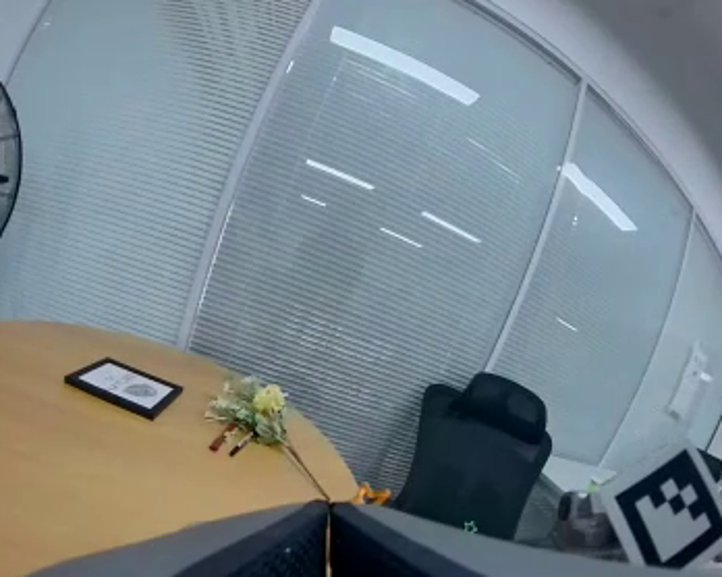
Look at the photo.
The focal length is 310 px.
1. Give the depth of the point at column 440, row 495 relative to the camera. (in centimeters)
87
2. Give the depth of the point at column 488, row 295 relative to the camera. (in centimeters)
116
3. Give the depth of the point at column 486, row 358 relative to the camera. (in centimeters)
117
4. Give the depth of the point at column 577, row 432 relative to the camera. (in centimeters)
132
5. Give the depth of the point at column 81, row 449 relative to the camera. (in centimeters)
31
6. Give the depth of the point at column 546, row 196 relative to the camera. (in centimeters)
119
